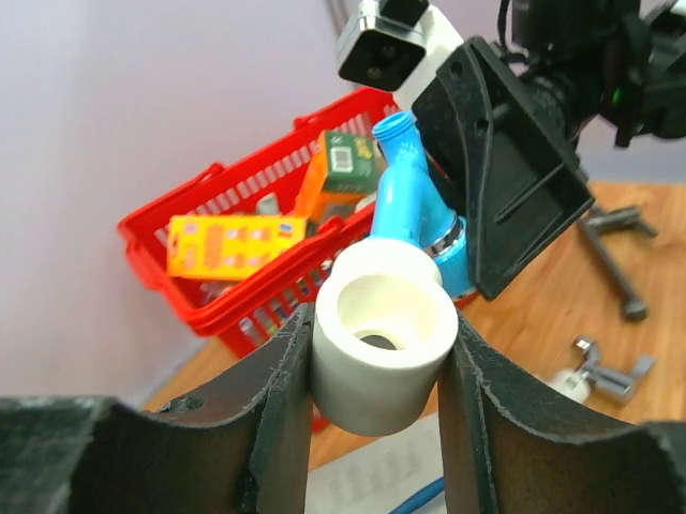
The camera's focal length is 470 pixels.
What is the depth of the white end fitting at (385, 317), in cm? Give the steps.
True span ≈ 5.0 cm
Edges: (336, 425), (417, 249)
Span in the image = sqrt((417 - 336)^2 + (425 - 249)^2) = 194 px
Depth = focal length * true span / span in the image = 470 * 5.0 / 194 = 12.1 cm
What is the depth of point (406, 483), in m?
0.430
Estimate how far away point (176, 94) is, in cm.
68.7
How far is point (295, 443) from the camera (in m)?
0.097
